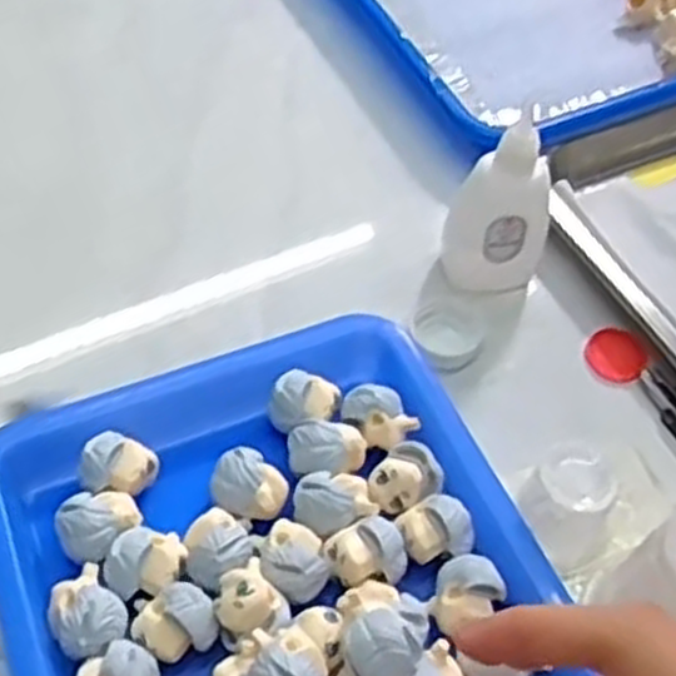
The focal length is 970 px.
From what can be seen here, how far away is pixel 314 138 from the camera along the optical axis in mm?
498

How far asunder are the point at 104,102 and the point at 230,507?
0.819 ft

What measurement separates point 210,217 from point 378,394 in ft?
0.467

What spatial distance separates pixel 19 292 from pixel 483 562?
235 mm

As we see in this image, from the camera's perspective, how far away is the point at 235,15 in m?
0.552

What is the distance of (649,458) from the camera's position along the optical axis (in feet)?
1.290

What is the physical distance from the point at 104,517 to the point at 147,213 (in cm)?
17.4

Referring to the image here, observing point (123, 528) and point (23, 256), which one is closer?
point (123, 528)

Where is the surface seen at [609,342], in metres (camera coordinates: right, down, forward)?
(0.117, 0.001, 0.427)

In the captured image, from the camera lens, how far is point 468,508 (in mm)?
355

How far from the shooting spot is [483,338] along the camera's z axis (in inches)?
16.82

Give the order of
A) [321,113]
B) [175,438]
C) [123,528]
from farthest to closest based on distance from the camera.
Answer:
[321,113]
[175,438]
[123,528]

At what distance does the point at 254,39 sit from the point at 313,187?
0.119 m

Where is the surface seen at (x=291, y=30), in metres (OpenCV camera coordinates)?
(-0.027, -0.175, 0.544)

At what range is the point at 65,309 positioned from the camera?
0.431 metres

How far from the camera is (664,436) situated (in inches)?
15.84

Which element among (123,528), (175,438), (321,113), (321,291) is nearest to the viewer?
(123,528)

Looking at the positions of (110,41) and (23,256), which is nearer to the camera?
(23,256)

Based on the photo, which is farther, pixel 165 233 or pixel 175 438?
pixel 165 233

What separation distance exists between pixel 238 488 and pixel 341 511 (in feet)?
0.123

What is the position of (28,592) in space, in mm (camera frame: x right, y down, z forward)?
(-102, 84, 324)

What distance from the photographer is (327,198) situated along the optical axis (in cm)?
47.1

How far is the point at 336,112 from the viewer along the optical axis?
1.668 feet
